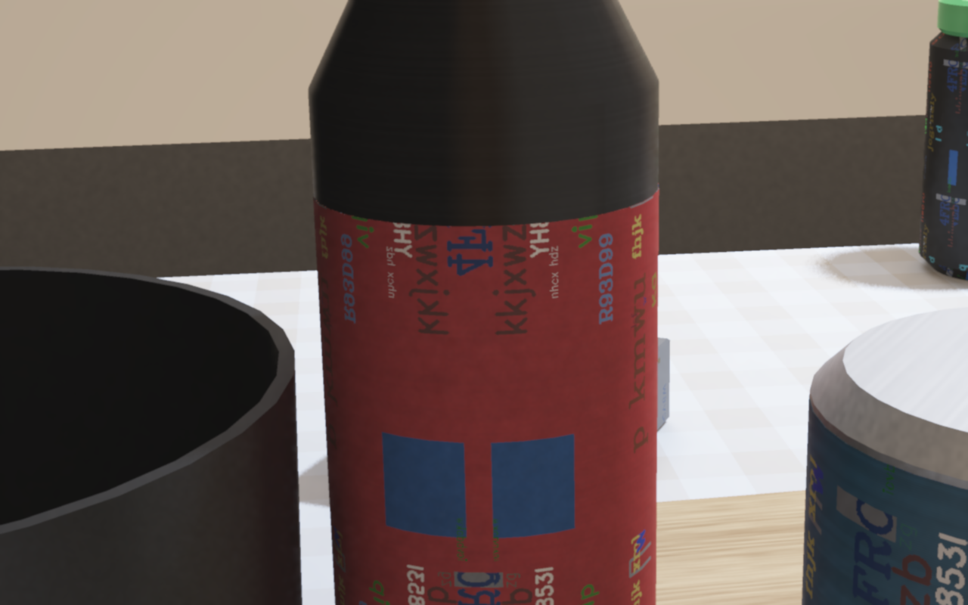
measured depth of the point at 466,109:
279mm
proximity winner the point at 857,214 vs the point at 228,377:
The point at 228,377
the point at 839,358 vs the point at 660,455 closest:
The point at 839,358
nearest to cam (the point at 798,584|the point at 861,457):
The point at 861,457
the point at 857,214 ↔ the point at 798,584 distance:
3389mm
